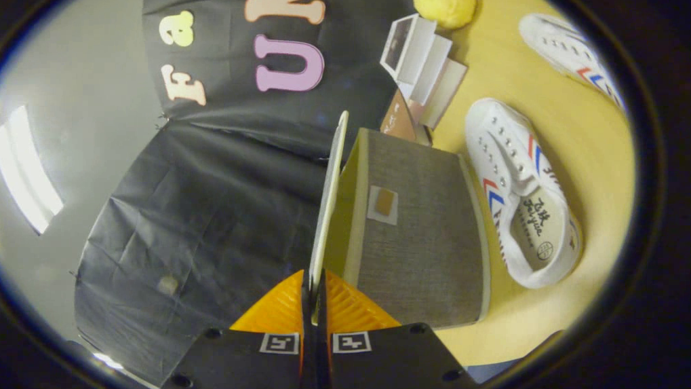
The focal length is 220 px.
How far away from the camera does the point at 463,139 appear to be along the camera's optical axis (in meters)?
0.309

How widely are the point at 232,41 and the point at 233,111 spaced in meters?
0.461

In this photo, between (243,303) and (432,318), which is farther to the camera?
(243,303)

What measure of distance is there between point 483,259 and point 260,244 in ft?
2.599

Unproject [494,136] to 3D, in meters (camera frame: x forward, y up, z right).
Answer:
(0.182, 0.064, 0.154)

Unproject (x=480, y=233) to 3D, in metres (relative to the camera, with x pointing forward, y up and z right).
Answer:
(0.216, -0.052, 0.154)

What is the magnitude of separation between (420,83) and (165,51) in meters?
1.302

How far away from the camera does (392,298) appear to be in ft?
0.486

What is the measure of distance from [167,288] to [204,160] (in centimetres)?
74.5

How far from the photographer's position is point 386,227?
186 mm

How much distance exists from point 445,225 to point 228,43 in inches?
42.85

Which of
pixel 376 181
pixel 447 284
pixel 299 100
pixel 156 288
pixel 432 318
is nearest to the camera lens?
pixel 432 318

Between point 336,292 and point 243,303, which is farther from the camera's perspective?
point 243,303

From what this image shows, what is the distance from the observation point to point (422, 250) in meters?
0.181

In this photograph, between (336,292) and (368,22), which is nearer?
(336,292)

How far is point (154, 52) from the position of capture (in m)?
0.627

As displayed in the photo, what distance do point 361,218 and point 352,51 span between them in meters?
0.810

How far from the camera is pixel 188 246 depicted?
2.314ft

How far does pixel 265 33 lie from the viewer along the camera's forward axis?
62.3cm

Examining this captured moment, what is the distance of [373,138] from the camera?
262mm

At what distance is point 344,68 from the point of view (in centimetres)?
75.3

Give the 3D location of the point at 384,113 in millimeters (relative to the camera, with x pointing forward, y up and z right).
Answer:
(904, 402, 178)

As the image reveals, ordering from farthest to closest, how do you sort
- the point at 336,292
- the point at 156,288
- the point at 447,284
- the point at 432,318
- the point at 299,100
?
the point at 299,100 → the point at 156,288 → the point at 447,284 → the point at 432,318 → the point at 336,292
